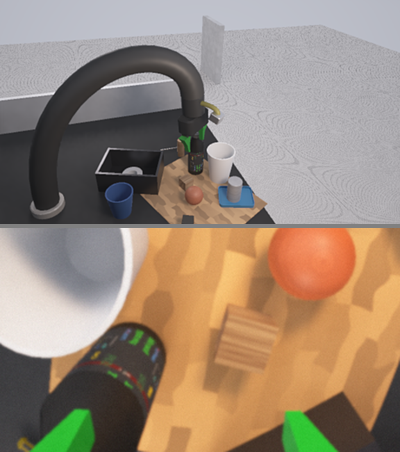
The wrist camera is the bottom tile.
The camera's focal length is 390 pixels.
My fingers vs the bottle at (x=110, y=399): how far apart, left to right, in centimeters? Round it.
4 centimeters to the left
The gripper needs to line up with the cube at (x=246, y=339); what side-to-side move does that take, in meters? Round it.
0.03 meters to the right
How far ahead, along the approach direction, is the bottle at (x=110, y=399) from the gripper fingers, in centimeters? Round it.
~4 centimeters
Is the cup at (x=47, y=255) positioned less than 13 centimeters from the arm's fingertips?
no
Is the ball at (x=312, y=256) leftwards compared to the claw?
no
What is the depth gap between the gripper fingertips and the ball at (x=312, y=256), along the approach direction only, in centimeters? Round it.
~10 centimeters
